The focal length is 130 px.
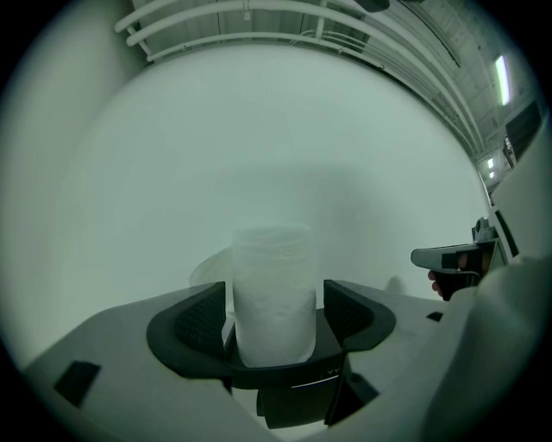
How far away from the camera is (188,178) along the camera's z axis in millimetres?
179

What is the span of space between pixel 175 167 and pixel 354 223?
308 millimetres

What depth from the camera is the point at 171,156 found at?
0.18m

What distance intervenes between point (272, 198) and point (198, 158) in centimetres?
14.4

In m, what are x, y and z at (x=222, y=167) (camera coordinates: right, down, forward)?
(-0.085, -0.081, 0.186)

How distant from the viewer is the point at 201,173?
182mm

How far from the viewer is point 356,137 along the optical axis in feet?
0.77

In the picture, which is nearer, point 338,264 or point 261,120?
point 338,264

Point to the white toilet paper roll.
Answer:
(273, 272)

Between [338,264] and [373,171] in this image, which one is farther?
[373,171]

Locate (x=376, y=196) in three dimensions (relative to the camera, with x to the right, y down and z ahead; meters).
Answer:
(0.184, -0.043, 0.204)

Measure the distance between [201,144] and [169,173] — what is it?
0.08 metres

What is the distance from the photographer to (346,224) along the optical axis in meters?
0.18

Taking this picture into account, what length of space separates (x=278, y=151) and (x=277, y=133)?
47 mm

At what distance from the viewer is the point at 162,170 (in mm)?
179

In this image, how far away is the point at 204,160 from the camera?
18.8cm

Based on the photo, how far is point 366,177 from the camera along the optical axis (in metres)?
0.21
